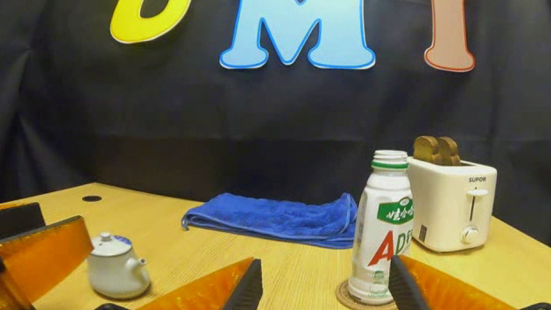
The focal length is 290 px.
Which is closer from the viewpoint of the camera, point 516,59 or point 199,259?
point 199,259

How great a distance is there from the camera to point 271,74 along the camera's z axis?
0.59 meters

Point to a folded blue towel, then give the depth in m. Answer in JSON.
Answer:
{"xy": [274, 218], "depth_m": 0.506}

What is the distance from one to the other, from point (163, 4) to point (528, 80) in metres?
0.98

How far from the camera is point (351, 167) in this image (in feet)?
1.97

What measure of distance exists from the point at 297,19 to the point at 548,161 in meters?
0.75

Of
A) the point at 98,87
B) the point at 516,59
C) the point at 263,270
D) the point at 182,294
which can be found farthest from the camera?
the point at 98,87

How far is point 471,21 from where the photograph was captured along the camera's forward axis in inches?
19.71

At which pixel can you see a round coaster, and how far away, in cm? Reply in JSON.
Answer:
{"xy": [361, 306], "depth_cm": 26.3}

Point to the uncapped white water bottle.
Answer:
(381, 228)

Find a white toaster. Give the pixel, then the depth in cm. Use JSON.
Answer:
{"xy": [452, 203], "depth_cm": 35.4}

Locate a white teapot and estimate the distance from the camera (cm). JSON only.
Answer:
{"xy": [116, 267], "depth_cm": 23.5}

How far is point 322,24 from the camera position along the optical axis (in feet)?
1.81

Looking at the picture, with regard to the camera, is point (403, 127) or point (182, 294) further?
point (403, 127)

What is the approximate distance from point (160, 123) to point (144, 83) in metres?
0.13

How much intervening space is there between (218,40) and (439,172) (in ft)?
1.81

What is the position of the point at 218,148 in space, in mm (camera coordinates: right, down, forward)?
(-134, -16, 642)

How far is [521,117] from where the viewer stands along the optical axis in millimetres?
492

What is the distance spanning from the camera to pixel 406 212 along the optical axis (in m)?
0.24

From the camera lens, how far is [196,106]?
0.63 metres

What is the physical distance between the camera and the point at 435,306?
8.3 centimetres

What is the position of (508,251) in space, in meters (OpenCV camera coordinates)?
(0.384, 0.198, 0.332)
